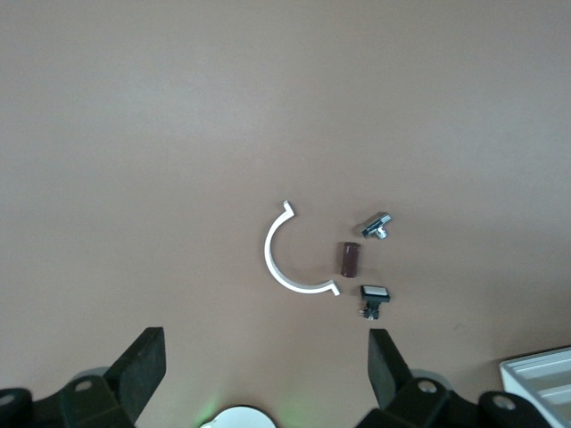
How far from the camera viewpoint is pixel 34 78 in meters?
0.625

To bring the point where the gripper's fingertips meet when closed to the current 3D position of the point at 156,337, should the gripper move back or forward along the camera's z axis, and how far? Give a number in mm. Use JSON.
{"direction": "back", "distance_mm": 21}

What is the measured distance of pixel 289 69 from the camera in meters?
0.599

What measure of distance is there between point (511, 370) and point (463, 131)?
1.489ft

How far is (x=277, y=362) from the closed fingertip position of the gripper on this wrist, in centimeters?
58.5

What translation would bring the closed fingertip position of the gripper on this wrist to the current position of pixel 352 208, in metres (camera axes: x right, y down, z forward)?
(0.129, -0.080, 0.472)

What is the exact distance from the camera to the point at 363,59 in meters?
0.589

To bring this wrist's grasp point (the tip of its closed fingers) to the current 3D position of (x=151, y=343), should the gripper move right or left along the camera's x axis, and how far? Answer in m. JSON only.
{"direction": "left", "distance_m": 0.044}

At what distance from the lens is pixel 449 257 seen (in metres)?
0.643

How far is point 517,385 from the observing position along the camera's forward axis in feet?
1.995

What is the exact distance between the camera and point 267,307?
68.1 cm

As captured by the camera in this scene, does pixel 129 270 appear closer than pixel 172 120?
No

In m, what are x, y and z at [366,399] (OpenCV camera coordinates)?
(0.160, 0.373, 0.706)

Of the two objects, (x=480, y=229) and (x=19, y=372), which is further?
(x=19, y=372)

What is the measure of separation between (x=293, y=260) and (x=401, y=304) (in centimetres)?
22.7

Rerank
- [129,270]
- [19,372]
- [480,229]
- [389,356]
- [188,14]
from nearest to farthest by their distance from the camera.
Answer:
[389,356] < [188,14] < [480,229] < [129,270] < [19,372]

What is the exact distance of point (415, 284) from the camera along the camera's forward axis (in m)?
0.656

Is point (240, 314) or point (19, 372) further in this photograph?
point (19, 372)

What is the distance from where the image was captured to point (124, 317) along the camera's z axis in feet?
2.305

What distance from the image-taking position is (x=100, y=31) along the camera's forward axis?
1.982ft

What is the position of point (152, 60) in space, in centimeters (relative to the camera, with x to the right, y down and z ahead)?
(-24.1, -28.0, 60.8)

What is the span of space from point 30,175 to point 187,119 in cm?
33.0

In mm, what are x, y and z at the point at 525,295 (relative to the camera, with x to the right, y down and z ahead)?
(449, 147, 648)

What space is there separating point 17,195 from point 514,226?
94.3cm

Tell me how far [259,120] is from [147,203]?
264 mm

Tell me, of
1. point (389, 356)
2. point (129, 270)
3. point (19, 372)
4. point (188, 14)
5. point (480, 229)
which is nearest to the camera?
point (389, 356)

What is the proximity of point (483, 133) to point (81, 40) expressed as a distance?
72.7cm
